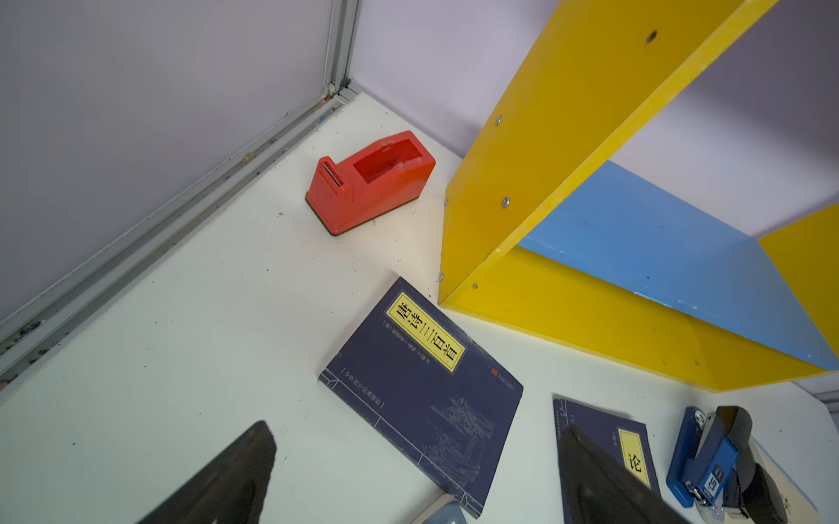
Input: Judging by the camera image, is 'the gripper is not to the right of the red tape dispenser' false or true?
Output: false
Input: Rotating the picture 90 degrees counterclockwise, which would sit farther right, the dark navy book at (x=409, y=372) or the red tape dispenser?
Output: the dark navy book
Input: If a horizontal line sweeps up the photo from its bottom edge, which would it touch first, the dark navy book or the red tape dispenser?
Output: the dark navy book
